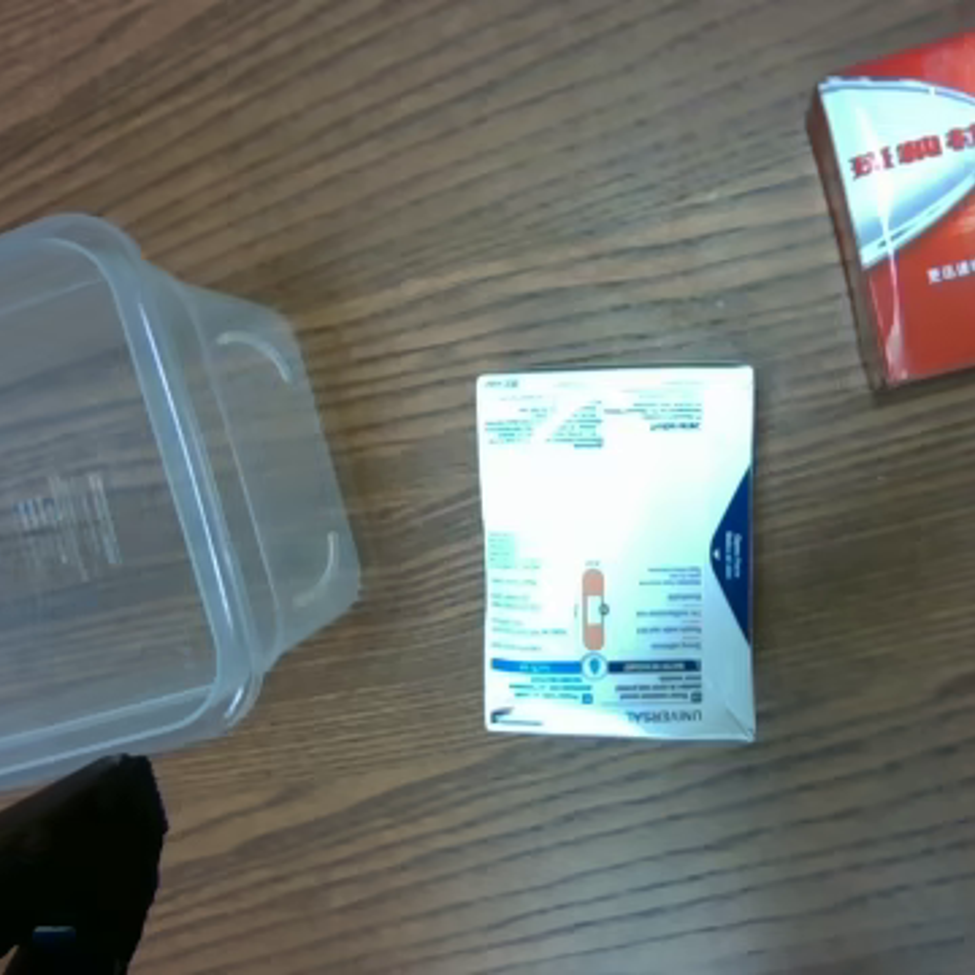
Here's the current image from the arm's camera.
- Would turning the camera left reduce the error in centring the red box seen at (962, 131)? Return JSON.
- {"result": "no"}
- If this image were split down the middle into two tiles, which tile would hold the red box seen at (962, 131), right or left? Return JSON.
- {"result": "right"}
